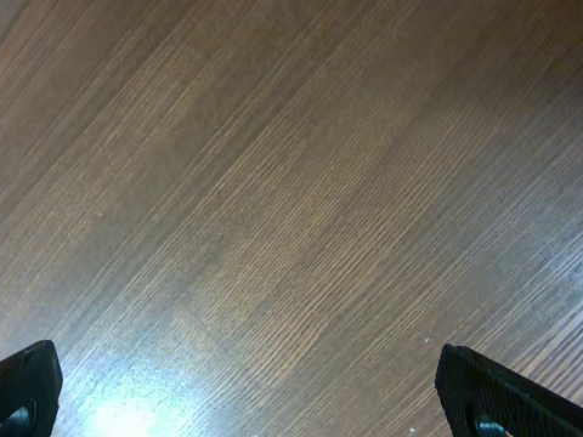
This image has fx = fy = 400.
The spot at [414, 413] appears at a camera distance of two hundred ninety-eight millimetres.
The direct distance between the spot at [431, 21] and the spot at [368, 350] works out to two hundred fifty-three millimetres.
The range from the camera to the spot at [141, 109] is three hundred twenty-six millimetres.
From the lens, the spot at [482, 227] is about two hundred ninety-seven millimetres away.
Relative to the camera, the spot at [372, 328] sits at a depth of three hundred two millimetres.
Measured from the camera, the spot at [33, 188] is three hundred thirty-three millimetres away.
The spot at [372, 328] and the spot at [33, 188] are three hundred thirteen millimetres apart.
